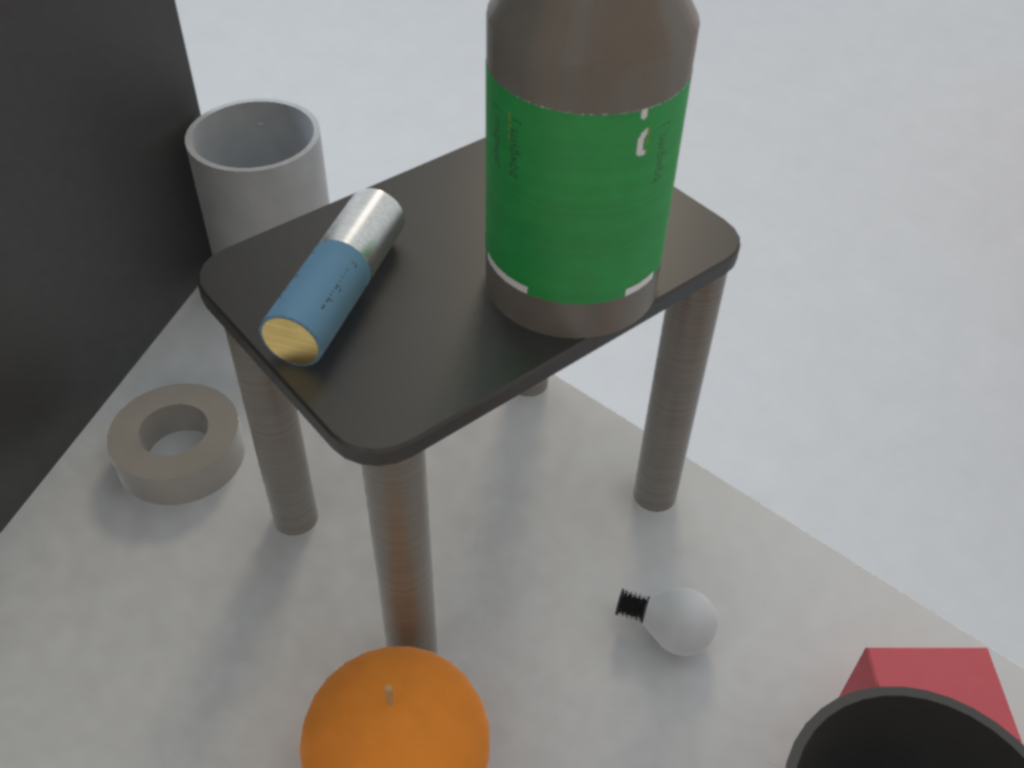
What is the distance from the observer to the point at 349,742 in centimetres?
33.2

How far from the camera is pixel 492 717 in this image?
0.40 metres

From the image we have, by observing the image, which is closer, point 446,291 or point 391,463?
point 391,463

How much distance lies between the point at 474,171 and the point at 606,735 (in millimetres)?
227

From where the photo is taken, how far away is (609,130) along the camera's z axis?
0.28m

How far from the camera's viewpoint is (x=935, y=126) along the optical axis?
6.644 ft

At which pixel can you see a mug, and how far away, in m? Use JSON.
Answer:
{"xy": [257, 189], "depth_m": 0.506}

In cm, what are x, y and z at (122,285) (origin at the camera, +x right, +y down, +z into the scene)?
(-19.3, -4.9, 50.2)

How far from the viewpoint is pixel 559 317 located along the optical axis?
0.33 meters

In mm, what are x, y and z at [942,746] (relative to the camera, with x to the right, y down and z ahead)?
(131, 111, 309)

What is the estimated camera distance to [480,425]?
50.5 centimetres

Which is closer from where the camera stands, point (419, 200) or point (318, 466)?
point (419, 200)

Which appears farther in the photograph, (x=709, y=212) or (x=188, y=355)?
(x=188, y=355)

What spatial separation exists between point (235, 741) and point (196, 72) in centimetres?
196.8

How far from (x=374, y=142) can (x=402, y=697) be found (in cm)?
171.7

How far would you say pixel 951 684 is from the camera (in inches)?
14.32

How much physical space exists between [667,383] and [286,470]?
0.532ft

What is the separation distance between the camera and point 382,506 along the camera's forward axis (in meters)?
0.32
